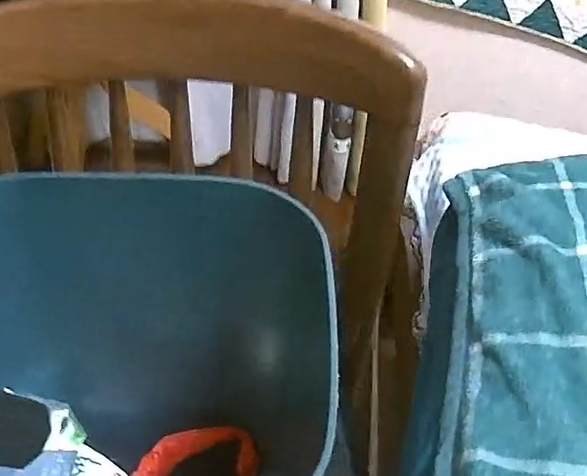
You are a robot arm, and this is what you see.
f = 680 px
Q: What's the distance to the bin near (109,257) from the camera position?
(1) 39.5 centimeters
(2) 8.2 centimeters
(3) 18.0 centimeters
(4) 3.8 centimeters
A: 1
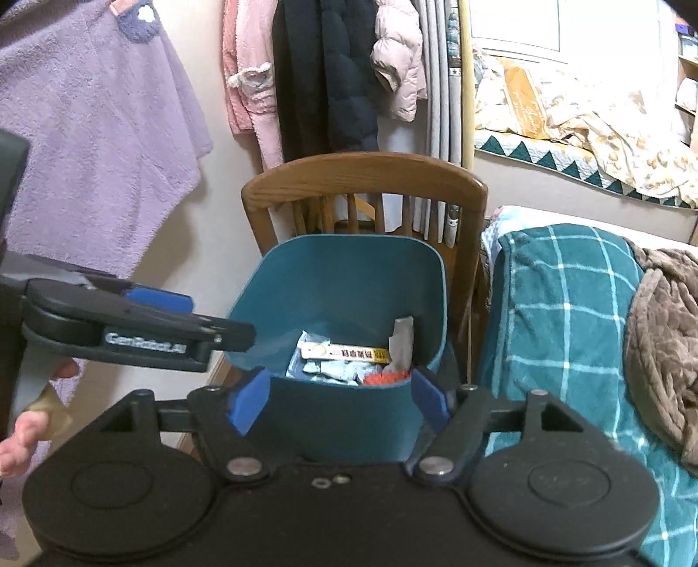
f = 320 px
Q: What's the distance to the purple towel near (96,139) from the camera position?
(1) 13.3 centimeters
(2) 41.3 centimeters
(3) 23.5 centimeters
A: 2
